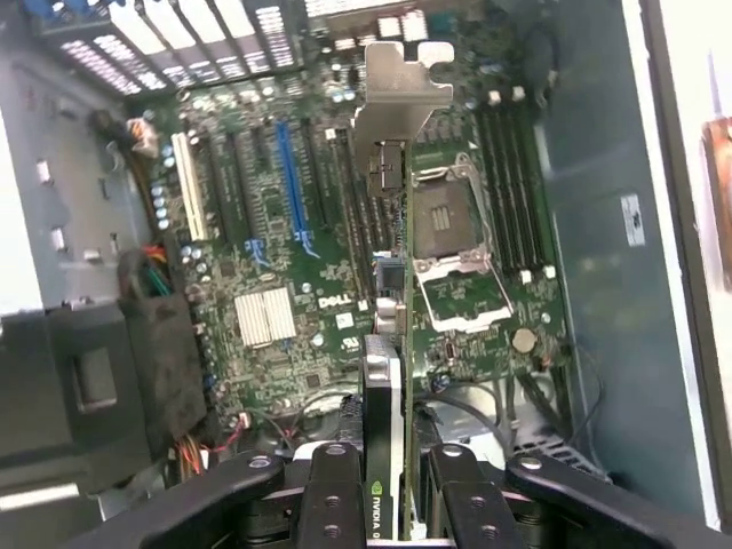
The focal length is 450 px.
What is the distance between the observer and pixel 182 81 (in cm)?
35.6

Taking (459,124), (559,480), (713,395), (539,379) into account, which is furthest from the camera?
(539,379)

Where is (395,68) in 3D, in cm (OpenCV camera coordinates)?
(0.8, -5.9, 12.6)

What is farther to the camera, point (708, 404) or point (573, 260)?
point (573, 260)

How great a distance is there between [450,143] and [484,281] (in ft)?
0.393

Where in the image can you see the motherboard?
(333, 300)

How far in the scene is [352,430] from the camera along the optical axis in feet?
0.424

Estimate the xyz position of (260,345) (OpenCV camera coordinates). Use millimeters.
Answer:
(-87, 55, 372)

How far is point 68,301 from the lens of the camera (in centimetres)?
24.9

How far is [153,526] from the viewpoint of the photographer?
0.246 feet

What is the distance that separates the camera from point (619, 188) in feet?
0.916

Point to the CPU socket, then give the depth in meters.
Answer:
[458,253], 0.378 meters

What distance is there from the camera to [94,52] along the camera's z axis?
28.8 cm

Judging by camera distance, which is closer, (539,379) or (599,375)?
(599,375)

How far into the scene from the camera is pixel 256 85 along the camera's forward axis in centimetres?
37.0

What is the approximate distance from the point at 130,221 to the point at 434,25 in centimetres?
28.7

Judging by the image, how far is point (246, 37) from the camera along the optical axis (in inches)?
12.12

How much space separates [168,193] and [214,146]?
2.13 inches

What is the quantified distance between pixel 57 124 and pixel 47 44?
48mm
